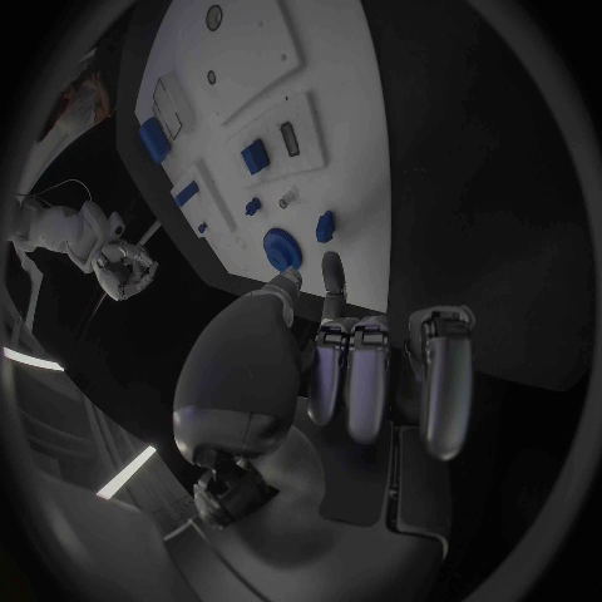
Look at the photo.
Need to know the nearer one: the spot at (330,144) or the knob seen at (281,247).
spot at (330,144)

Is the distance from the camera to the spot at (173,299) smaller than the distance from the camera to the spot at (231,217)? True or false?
False

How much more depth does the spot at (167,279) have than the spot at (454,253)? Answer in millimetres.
1103

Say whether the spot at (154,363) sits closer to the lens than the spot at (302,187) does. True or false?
False

